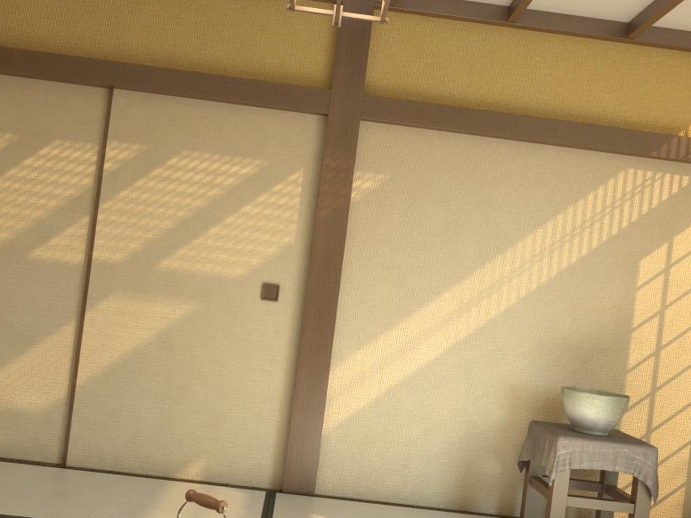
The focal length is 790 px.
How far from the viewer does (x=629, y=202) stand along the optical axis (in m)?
4.78

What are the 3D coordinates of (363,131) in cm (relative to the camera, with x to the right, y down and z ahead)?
(11, -76, 473)

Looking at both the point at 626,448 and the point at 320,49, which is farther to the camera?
the point at 320,49

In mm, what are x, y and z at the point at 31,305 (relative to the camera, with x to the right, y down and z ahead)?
(-1845, 275, 4614)

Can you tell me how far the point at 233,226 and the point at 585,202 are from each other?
2109 millimetres

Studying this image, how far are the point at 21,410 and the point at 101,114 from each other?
5.93ft

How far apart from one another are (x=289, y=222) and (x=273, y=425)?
120 cm

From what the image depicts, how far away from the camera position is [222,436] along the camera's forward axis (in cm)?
461

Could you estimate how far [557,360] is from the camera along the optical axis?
472cm

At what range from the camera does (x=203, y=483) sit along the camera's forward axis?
450 cm

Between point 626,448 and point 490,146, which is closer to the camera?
point 626,448

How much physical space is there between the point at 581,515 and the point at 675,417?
815 millimetres

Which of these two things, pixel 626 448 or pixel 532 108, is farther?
pixel 532 108

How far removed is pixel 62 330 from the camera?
182 inches

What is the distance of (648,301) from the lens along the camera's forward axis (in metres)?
4.77

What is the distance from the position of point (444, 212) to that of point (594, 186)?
919 mm

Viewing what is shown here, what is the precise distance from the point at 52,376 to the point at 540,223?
9.94ft

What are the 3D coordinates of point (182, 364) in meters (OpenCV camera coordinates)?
(-0.96, 0.62, 4.62)

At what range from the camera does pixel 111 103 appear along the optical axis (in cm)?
467

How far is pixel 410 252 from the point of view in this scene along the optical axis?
4707 millimetres

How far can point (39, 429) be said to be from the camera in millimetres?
4583
